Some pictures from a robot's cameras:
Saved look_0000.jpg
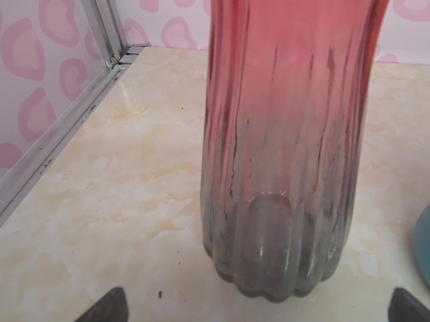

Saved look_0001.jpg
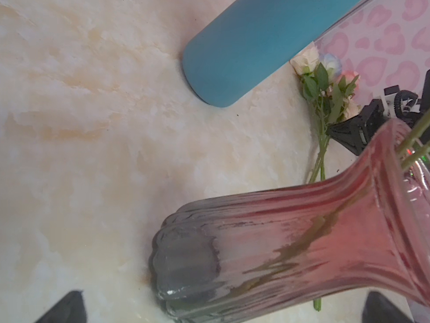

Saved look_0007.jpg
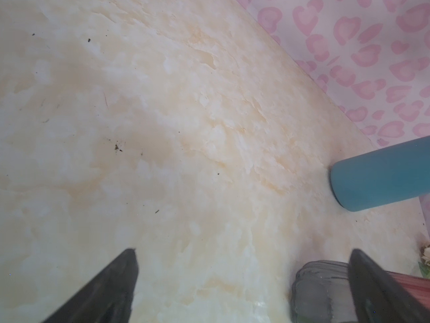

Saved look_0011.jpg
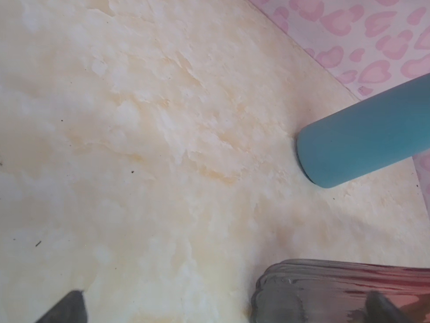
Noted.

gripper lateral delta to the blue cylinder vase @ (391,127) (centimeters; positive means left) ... -21.3
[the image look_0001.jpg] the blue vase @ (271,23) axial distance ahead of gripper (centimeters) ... 26.3
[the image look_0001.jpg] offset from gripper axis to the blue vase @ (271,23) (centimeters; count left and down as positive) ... [-5.6, -5.2]
